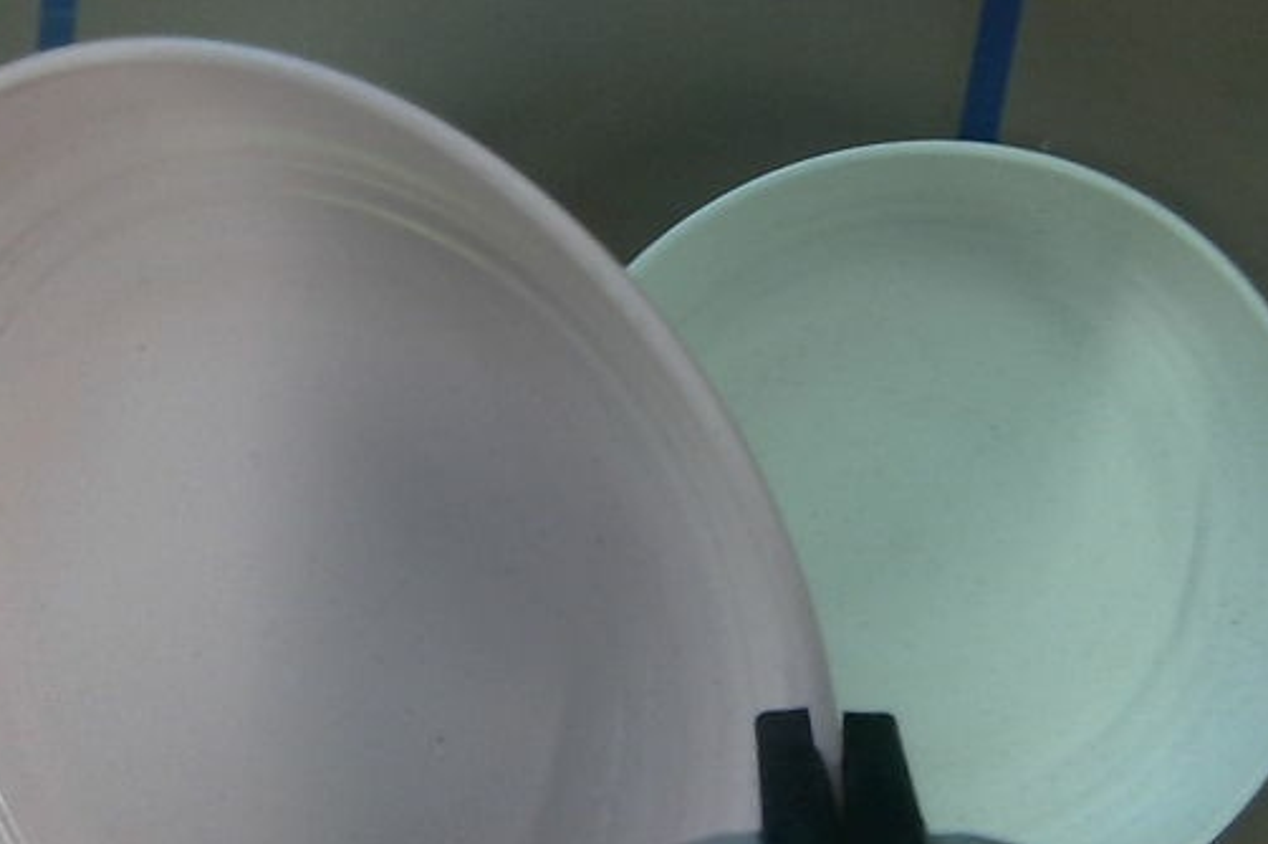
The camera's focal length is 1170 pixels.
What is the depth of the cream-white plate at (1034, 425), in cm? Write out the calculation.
Real size ≈ 18.9 cm
Edge pixels: (885, 144), (1215, 832)
Apparent size = √((1215 - 885)² + (832 - 144)²) = 763 px
Distance from the camera = focal length · real size / apparent size = 1170 · 18.9 / 763 = 29.0 cm
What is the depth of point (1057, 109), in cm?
29.6
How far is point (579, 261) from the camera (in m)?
0.16
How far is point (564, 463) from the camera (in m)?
0.17
